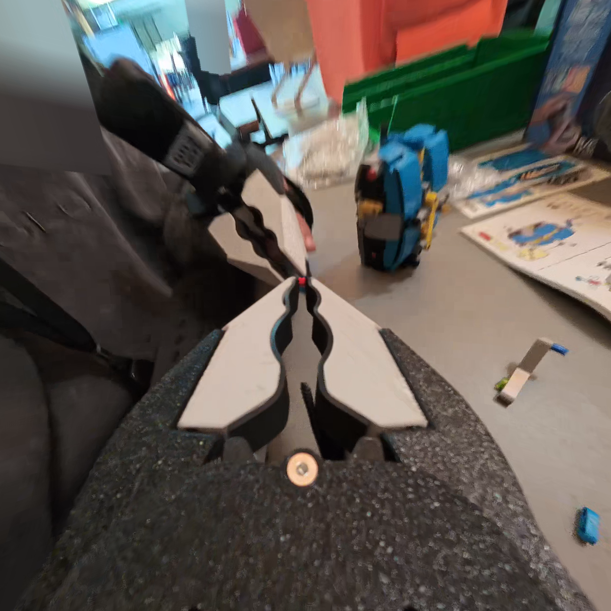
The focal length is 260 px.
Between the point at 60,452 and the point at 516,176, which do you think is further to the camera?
the point at 516,176

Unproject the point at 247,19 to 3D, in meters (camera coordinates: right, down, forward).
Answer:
(-0.477, -2.360, 2.119)

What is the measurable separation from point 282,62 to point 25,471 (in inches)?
51.20

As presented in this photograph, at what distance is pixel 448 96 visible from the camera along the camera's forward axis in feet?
1.168

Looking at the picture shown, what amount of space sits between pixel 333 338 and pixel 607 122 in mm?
458

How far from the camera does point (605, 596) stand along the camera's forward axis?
0.376 feet

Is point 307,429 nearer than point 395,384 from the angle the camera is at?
No

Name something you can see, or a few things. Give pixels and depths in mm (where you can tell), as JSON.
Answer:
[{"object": "red pin", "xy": [301, 281]}, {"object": "open instruction booklet", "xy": [542, 251], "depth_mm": 243}, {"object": "grey tabletop", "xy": [446, 330], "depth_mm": 219}, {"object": "blue brick model", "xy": [401, 201], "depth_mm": 212}]

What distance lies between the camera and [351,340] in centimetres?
9.0

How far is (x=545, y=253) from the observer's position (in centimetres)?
24.0

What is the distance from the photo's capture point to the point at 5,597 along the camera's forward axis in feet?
0.422

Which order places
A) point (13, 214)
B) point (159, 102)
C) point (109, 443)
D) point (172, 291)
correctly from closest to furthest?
point (109, 443) → point (159, 102) → point (13, 214) → point (172, 291)

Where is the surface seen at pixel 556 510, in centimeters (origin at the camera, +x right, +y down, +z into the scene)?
(13.3, 10.8, 13.5)

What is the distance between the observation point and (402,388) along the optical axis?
7.3 centimetres

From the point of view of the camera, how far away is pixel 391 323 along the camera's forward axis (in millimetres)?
236

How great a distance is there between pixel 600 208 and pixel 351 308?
1.119 feet

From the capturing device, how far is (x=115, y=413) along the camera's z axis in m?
0.223

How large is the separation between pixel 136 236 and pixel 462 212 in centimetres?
40.8
